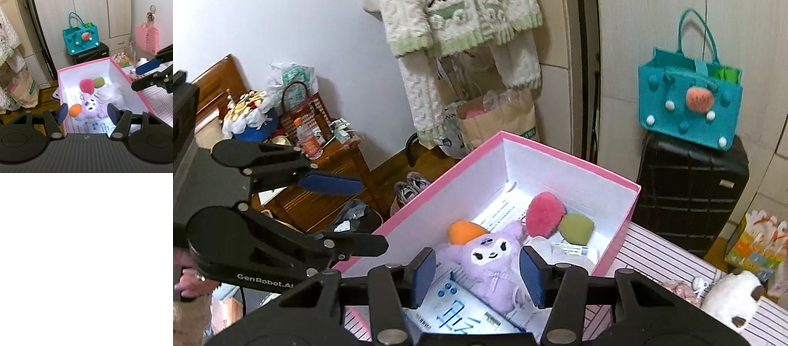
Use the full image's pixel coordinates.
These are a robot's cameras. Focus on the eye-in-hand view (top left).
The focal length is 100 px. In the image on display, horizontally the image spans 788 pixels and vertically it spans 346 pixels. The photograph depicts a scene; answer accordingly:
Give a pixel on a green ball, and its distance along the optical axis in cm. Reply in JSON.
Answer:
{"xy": [99, 82], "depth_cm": 40.0}

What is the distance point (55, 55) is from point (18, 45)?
15.95 inches

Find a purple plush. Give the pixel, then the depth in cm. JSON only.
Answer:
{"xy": [92, 108], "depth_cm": 31.9}

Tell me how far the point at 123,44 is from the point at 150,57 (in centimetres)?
41.7

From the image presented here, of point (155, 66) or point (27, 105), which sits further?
point (27, 105)

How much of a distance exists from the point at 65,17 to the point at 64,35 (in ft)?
0.630

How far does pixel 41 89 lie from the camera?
135.6 cm

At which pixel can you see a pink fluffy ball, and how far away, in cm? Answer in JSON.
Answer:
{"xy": [86, 85], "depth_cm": 38.7}

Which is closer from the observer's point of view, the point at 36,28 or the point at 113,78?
the point at 113,78

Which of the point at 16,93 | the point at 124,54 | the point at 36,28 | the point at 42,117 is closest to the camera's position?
the point at 42,117

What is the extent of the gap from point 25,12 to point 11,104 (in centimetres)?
102.3

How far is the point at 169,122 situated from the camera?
0.268 meters

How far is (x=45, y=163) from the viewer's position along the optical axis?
36 mm

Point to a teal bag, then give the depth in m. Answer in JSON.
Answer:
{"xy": [81, 37], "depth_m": 0.788}

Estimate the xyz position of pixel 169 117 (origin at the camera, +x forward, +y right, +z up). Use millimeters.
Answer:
(281, 312, -122)

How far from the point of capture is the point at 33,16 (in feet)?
2.679

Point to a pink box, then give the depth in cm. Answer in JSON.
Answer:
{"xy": [84, 64], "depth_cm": 36.8}

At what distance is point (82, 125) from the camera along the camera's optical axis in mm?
318

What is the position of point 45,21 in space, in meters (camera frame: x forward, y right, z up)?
(0.733, -0.370, 0.567)

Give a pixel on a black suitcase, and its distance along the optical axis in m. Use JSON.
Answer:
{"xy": [92, 54], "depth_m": 0.907}

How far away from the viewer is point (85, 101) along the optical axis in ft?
1.120

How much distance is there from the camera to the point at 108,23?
0.970 meters

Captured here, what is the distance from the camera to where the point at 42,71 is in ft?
3.913
